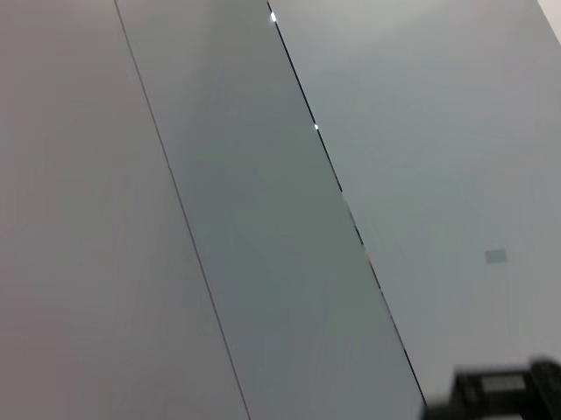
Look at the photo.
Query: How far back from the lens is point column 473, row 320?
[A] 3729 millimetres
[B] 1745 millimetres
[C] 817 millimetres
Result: C
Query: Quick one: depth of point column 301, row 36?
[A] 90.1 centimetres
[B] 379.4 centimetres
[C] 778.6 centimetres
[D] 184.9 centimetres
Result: A
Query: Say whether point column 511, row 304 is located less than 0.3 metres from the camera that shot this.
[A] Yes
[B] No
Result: B
